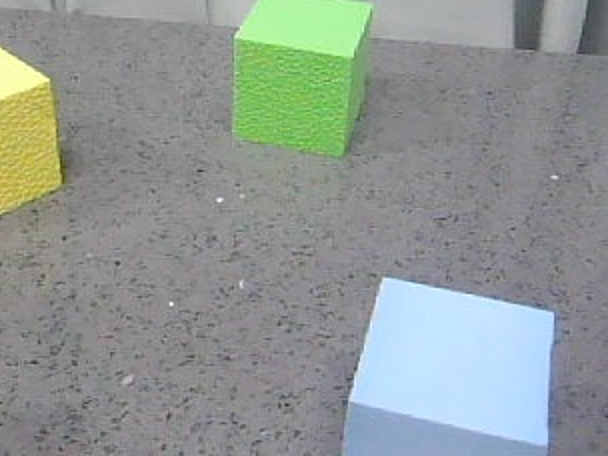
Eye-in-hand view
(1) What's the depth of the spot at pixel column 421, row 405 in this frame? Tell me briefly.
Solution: I'd say 30.4 cm.
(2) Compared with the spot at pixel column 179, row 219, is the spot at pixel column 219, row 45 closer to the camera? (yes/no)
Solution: No.
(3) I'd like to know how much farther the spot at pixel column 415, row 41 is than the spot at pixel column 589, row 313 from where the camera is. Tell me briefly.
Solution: 19.2 cm.
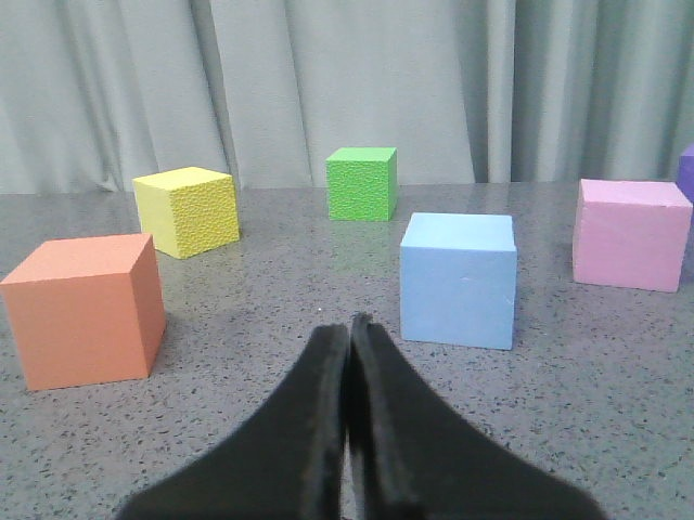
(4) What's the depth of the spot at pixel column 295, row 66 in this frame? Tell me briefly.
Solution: I'd say 61.7 cm.
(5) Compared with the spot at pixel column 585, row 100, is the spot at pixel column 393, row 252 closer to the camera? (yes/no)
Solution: Yes.
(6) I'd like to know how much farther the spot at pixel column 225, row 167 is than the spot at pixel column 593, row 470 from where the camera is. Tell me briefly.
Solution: 43.2 cm.
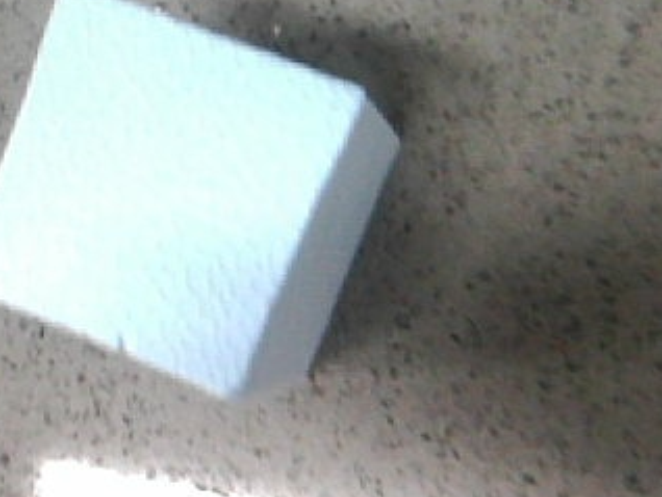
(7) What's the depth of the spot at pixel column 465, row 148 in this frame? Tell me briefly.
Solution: I'd say 23.4 cm.
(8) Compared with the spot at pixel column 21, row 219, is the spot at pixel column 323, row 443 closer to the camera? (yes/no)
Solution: No.
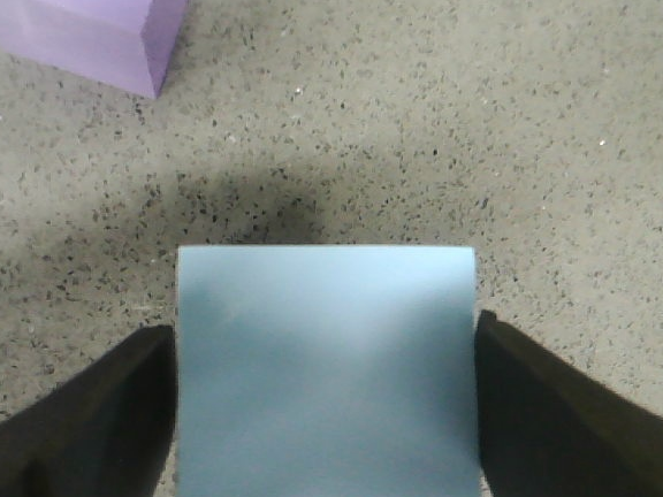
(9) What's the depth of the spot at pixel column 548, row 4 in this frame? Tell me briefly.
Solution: I'd say 26.9 cm.
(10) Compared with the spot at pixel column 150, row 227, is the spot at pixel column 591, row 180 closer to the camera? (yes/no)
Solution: No.
